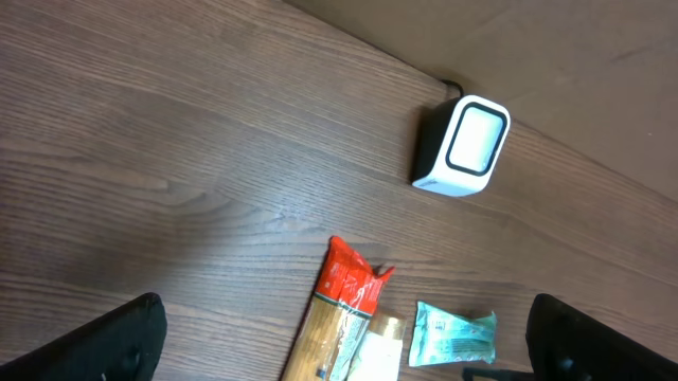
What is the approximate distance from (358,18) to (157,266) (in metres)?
0.375

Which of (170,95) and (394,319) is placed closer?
(170,95)

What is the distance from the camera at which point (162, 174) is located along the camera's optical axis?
37.0cm

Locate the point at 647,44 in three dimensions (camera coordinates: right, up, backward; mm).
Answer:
(314, 150, -348)

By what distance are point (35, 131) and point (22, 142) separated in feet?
0.047

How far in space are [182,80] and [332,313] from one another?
0.312m

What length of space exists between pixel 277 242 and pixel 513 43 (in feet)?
1.198

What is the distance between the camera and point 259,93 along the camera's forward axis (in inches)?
16.22

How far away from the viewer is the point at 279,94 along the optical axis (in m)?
0.421

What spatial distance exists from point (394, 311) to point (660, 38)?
0.418 meters

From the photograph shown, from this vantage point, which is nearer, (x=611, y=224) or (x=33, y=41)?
(x=33, y=41)

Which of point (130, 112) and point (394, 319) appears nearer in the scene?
point (130, 112)

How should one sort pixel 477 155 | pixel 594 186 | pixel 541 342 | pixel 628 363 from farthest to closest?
pixel 594 186, pixel 477 155, pixel 541 342, pixel 628 363

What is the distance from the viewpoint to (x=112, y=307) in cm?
34.7

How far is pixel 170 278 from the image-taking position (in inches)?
14.48

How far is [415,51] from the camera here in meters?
0.463

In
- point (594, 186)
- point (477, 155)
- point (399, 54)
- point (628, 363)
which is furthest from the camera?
point (594, 186)

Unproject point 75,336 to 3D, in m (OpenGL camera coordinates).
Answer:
(-0.055, -0.030, -0.071)

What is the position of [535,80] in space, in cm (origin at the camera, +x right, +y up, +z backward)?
(26.0, 14.8, -45.5)

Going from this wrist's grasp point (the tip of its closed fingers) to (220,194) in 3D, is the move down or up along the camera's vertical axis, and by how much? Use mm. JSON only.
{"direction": "up", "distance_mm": 31}

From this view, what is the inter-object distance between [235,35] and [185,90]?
0.090m

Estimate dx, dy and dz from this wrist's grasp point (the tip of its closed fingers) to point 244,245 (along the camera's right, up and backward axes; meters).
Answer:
(-0.110, -0.028, -0.303)

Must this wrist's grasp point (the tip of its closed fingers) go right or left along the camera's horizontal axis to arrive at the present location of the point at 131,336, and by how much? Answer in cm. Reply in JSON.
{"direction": "left", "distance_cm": 5.0}

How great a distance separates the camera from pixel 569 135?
0.571 metres

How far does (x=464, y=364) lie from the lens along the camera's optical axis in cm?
50.6

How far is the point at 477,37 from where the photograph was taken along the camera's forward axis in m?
0.407

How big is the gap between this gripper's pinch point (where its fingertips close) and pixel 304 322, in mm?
342
